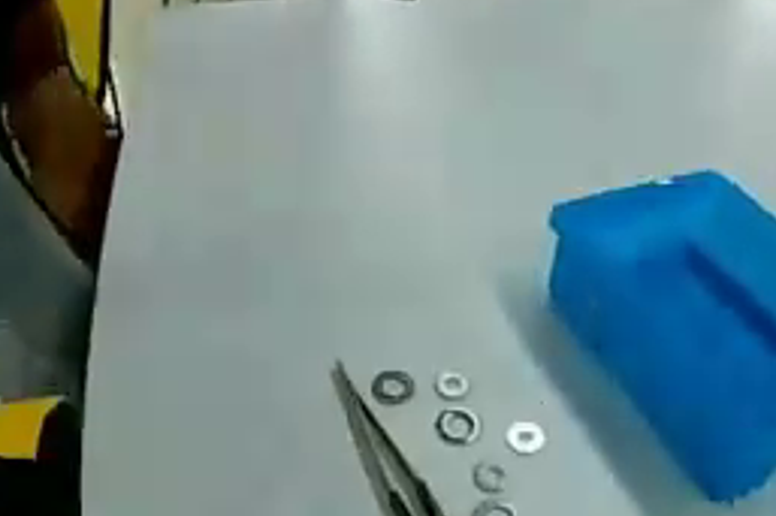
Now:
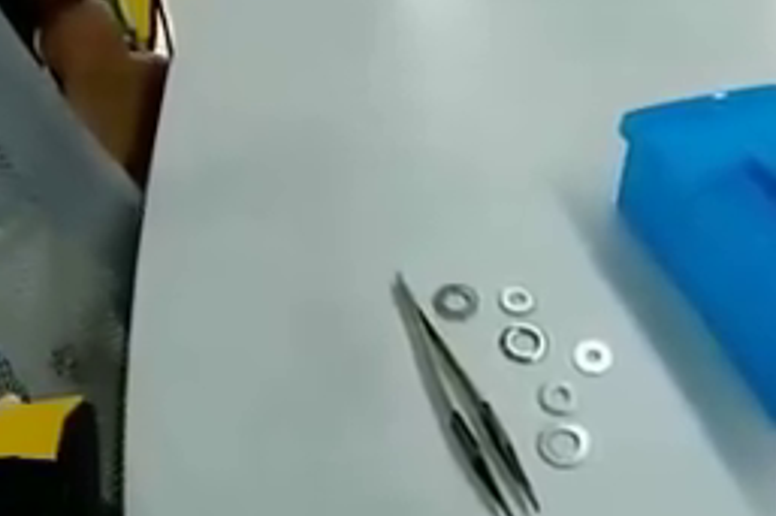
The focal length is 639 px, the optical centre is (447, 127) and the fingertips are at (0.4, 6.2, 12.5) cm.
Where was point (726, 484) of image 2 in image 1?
out of view
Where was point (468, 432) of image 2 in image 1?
[406, 510]
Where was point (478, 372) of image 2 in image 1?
[415, 454]
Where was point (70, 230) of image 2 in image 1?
[25, 312]
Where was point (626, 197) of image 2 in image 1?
[557, 286]
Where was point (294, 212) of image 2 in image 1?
[239, 299]
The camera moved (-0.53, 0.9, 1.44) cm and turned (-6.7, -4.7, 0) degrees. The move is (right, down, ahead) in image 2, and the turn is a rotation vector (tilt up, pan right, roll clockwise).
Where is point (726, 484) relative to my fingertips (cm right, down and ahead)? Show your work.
Match in image 1: out of view, so can't triangulate
Depth ≈ 19.2 cm
Right of the camera ≈ 10.2 cm
Down from the camera ≈ 13.1 cm
Offset = (right, down, depth) - fingertips = (10.2, 13.1, 19.2) - (0.4, 6.2, 12.5) = (9.8, 6.9, 6.7) cm
Would closing now pinch that exact spot? no
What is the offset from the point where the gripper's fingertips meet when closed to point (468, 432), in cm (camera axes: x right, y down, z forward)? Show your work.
Match in image 1: (406, 510)
Lens distortion: too large to triangulate
Depth ≈ 21.3 cm
Right of the camera ≈ 0.8 cm
Down from the camera ≈ 11.1 cm
Offset = (right, down, depth) - fingertips = (0.8, 11.1, 21.3) - (0.4, 6.2, 12.5) = (0.4, 4.9, 8.8) cm
Would closing now pinch that exact spot? no
